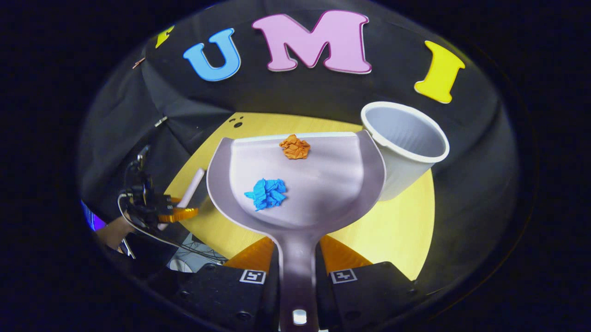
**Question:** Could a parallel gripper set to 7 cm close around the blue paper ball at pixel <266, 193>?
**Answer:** Yep.

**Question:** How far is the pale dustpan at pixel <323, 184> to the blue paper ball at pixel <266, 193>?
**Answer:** 6.5 cm.

